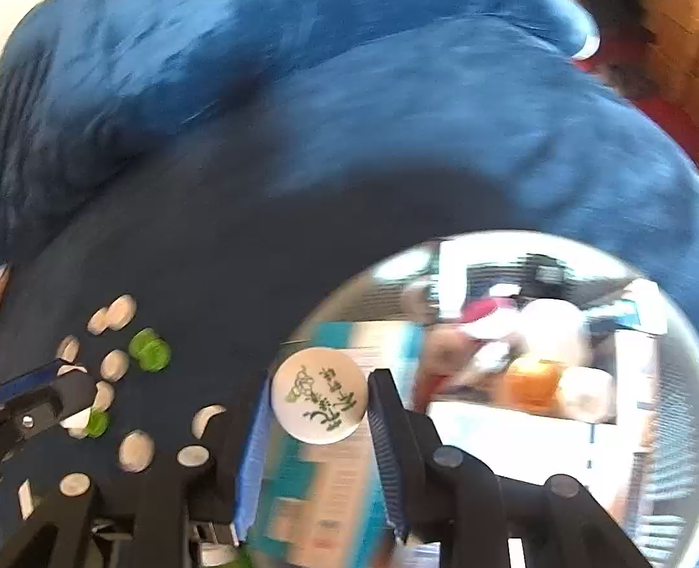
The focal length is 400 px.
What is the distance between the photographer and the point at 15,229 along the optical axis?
0.57 metres

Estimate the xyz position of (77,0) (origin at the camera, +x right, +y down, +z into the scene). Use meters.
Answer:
(-0.523, -0.575, 0.486)

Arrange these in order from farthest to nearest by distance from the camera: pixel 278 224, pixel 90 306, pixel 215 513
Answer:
pixel 90 306 > pixel 278 224 > pixel 215 513

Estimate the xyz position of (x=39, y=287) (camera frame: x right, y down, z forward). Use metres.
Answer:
(-0.570, 0.005, 0.564)

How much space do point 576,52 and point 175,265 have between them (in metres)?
0.77

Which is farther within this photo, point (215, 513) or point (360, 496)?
point (360, 496)

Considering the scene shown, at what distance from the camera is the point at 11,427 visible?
0.10 metres

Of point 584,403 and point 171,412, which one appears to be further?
point 171,412

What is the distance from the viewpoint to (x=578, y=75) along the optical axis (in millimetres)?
382

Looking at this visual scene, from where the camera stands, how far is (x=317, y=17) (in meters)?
0.48

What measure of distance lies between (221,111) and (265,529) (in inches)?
23.71

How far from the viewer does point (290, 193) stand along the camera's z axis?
42.9 centimetres

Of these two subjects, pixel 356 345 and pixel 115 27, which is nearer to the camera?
pixel 356 345

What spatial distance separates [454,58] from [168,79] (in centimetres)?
40.6

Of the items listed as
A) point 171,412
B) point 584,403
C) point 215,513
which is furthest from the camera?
point 171,412

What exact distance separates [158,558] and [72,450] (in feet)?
1.43

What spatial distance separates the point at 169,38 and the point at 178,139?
0.626 ft

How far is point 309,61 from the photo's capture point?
0.56 metres

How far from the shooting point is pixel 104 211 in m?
0.59

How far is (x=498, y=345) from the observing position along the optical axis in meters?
0.20

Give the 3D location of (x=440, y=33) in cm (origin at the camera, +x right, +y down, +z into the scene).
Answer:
(15.0, -38.7, 51.3)

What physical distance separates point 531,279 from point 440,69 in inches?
14.47

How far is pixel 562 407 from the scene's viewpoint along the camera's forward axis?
0.577 ft
